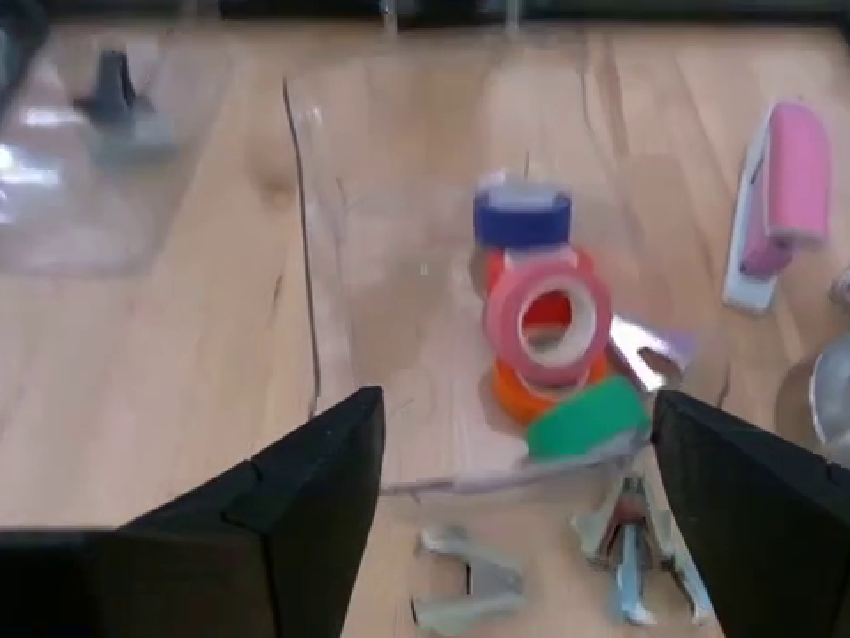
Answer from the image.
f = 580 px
The camera depth at the plain pink roll at (553, 365) is 0.292 meters.
The pink stapler lies at roughly 0.341 meters from the camera.
The plain pink roll at (553, 365) measures 0.063 meters across.
